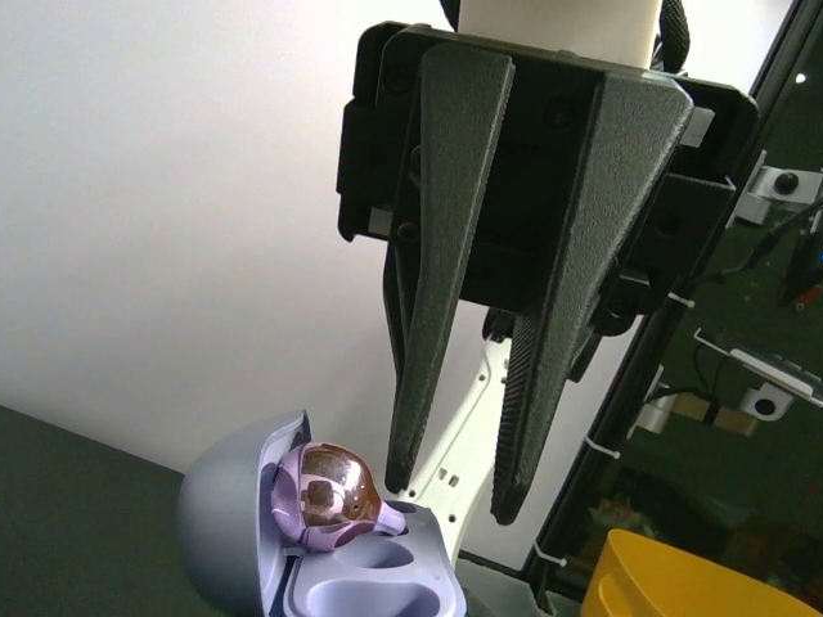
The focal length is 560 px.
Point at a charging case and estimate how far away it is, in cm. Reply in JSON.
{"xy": [383, 577], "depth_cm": 8.6}
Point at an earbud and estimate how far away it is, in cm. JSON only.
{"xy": [331, 508], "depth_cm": 9.4}
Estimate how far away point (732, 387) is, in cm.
71.7
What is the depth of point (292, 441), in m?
0.103
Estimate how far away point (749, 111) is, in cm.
13.8
